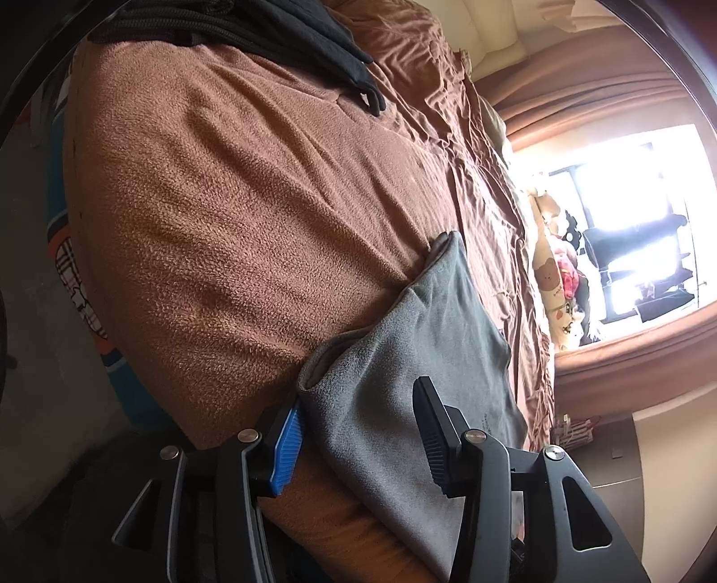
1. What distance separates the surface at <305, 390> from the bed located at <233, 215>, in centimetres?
Straight line: 8.3 cm.
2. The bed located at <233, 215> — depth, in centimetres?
Its depth is about 11.1 cm.
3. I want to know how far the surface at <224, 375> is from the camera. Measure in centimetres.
The surface at <224, 375> sits about 9.6 cm away.
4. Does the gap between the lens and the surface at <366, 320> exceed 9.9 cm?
Yes
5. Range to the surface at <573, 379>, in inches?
Roughly 56.3 in.
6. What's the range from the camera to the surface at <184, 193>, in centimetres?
The surface at <184, 193> sits about 9.3 cm away.
